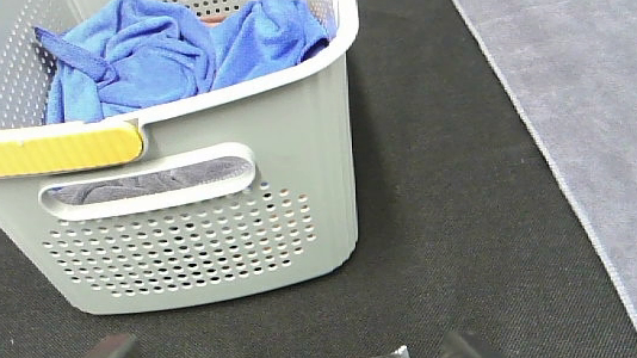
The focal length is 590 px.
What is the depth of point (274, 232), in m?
0.38
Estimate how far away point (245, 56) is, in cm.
50.7
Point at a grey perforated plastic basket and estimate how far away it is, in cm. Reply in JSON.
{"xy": [273, 228], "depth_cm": 38.0}
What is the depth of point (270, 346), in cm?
41.2
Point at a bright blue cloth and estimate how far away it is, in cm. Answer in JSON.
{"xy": [143, 53], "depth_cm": 52.8}
